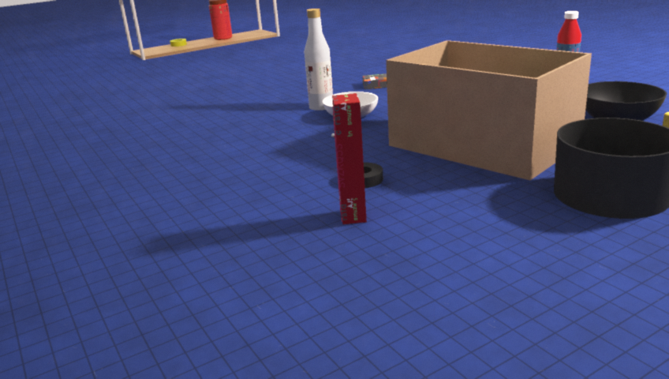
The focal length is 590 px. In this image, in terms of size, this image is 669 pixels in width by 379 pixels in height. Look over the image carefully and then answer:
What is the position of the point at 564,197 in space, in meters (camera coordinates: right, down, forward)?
(0.346, 0.012, 0.887)

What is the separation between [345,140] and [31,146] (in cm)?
86.1

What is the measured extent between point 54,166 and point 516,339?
97.3 centimetres

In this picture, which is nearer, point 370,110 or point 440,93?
point 440,93

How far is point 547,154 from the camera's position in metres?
1.002

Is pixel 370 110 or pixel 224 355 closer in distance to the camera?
pixel 224 355

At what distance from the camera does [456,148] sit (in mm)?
1059

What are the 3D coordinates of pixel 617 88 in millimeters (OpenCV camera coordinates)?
(603, -216, 1256)

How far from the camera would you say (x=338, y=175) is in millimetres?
855

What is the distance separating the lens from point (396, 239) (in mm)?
828

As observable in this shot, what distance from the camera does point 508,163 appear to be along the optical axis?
0.993 meters

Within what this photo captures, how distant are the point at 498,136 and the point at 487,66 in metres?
0.249

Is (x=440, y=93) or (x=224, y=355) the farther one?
(x=440, y=93)

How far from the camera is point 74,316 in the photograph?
715 millimetres

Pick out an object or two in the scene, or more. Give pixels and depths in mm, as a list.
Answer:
- bottle (317, 62): 1378 mm
- pot (612, 174): 815 mm
- bowl (623, 95): 1251 mm
- box (349, 157): 837 mm

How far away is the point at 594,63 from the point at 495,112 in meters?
0.842

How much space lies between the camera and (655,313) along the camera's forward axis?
2.103ft

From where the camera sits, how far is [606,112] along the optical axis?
3.771 ft
